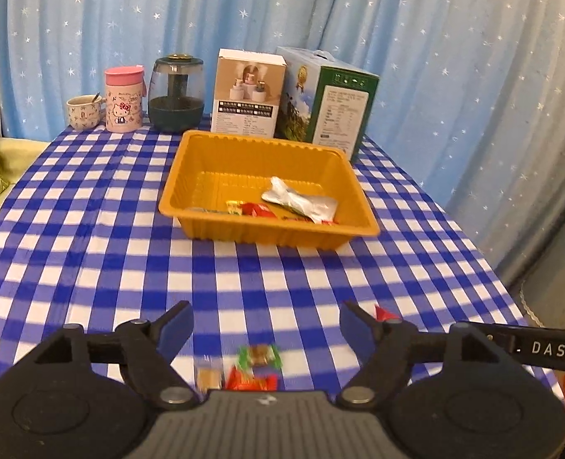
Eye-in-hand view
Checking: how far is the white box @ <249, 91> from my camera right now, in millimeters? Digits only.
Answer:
561
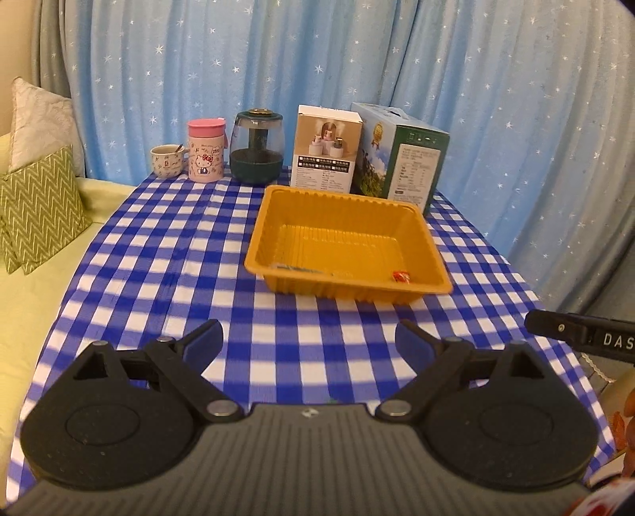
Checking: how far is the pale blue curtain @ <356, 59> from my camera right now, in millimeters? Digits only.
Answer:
633
